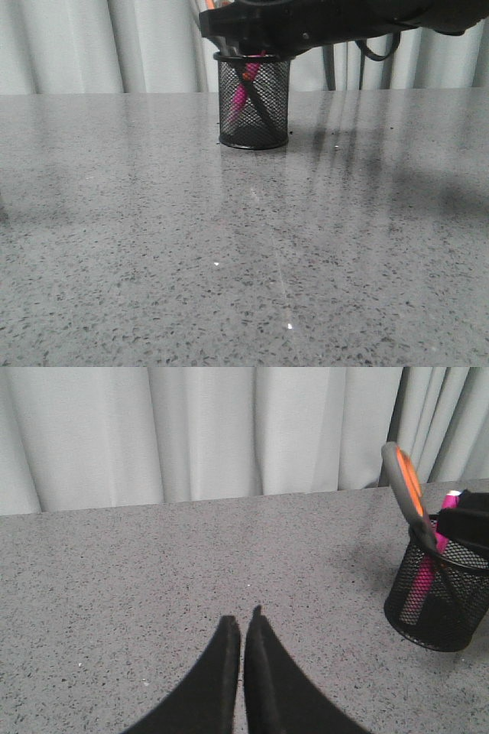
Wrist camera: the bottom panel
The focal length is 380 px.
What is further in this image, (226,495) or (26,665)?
(226,495)

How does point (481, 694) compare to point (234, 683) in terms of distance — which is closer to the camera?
point (234, 683)

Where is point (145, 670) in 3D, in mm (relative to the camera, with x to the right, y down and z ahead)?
(-81, 110, 308)

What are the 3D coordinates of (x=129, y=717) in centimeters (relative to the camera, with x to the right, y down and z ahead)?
(-8.3, 13.2, 27.5)

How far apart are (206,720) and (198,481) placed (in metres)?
0.499

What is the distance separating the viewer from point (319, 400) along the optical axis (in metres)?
0.516

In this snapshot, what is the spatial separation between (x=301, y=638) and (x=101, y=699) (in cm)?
17.4

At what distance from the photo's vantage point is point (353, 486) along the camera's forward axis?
673mm

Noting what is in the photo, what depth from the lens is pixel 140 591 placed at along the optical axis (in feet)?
1.267

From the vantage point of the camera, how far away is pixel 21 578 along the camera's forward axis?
1.273ft

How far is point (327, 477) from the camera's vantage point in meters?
0.611

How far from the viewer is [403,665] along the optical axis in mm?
330

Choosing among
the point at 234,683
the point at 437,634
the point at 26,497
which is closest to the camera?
the point at 234,683

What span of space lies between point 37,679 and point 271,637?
10.81 inches

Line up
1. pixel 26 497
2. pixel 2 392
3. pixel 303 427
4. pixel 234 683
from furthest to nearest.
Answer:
pixel 303 427, pixel 26 497, pixel 2 392, pixel 234 683

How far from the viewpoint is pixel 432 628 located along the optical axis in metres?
0.340

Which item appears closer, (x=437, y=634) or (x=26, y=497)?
(x=437, y=634)

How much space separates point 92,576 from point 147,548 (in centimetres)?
7.2

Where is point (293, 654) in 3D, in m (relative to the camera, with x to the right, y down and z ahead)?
(0.043, 0.105, 0.333)

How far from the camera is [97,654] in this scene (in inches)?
12.49

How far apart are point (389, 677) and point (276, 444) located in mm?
353

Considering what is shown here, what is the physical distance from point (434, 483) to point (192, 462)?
0.435m

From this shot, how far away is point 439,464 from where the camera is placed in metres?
0.705
